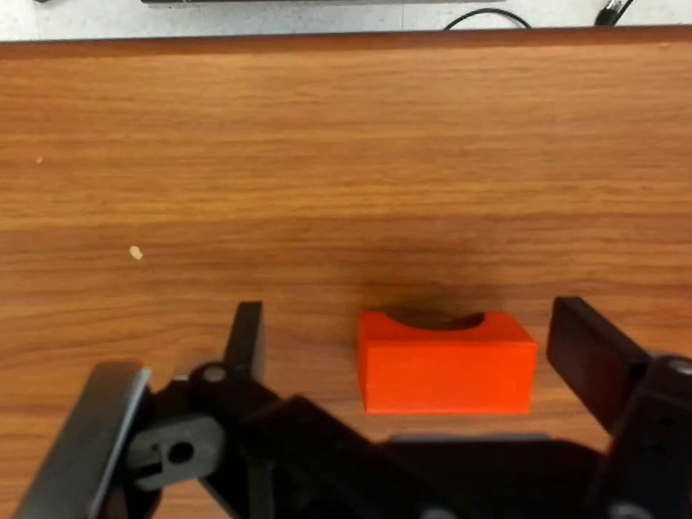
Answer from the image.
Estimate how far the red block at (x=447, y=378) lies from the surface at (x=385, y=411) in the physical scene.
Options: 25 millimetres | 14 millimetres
25 millimetres
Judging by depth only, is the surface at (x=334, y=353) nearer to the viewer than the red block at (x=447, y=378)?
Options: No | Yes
No
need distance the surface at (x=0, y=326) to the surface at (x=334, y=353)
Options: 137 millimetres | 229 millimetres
137 millimetres
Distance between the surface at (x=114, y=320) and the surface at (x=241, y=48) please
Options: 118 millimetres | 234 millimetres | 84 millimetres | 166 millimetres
118 millimetres
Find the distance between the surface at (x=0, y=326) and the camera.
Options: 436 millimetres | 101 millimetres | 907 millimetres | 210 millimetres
210 millimetres
